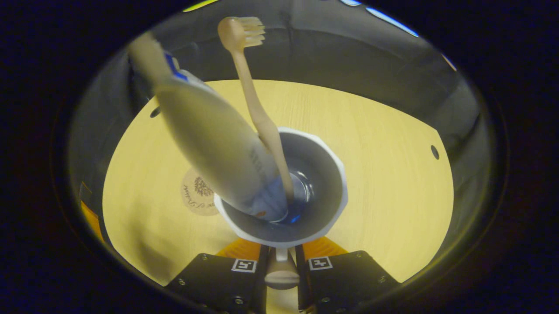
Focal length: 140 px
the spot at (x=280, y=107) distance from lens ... 27.5 cm
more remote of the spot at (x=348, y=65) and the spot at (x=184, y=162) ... the spot at (x=348, y=65)
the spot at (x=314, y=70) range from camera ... 32.2 cm
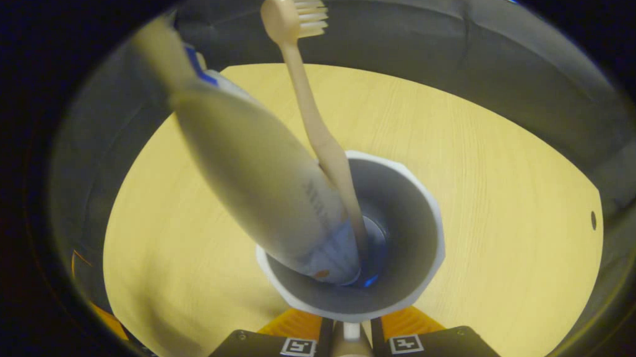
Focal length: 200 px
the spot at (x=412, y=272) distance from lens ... 7.0 cm
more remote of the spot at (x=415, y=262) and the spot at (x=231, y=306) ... the spot at (x=231, y=306)
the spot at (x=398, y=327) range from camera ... 6.5 cm
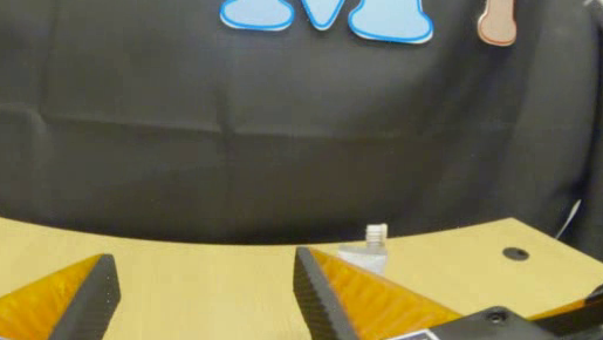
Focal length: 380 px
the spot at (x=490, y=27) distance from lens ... 69.3 cm
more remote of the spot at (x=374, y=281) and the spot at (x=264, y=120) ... the spot at (x=264, y=120)
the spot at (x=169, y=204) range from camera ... 65.1 cm
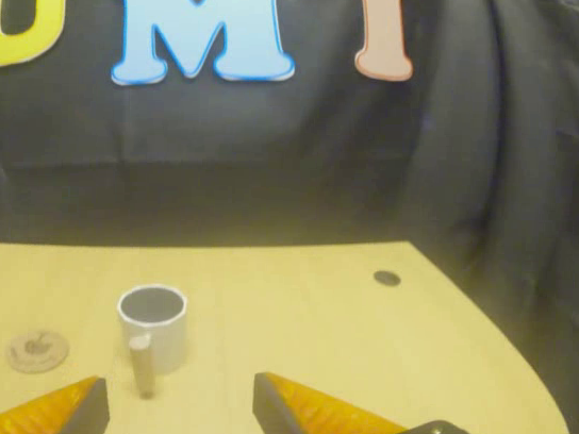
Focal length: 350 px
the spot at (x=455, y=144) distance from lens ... 79.3 cm
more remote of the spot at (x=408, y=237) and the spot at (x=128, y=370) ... the spot at (x=408, y=237)
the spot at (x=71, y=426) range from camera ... 7.8 cm
